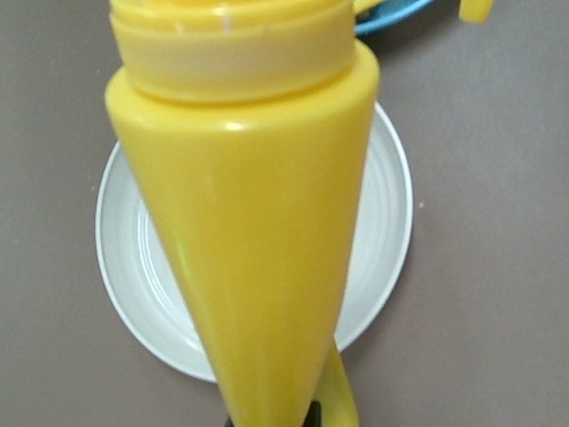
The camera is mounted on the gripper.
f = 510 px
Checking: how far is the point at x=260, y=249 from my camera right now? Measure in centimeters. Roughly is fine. 8cm
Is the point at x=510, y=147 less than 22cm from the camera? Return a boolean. false
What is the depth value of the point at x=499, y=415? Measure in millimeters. 258mm
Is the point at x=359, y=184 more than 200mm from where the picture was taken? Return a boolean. false
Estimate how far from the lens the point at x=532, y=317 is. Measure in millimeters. 262mm
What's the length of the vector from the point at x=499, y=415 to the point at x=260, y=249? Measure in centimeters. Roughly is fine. 24cm
